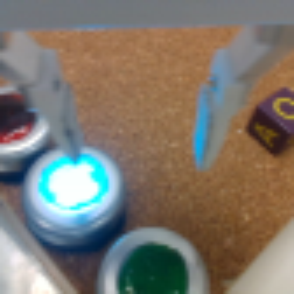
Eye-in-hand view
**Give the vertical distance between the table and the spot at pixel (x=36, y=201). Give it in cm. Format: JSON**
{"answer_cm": 4}

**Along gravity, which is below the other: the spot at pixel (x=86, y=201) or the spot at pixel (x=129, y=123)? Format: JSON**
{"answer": "spot at pixel (x=129, y=123)"}

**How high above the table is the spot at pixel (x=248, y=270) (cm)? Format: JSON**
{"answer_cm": 0}

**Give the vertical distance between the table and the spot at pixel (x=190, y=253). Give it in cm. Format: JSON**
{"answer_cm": 3}

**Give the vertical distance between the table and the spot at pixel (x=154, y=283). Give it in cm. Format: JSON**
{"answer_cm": 4}

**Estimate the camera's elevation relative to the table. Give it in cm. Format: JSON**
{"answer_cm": 26}

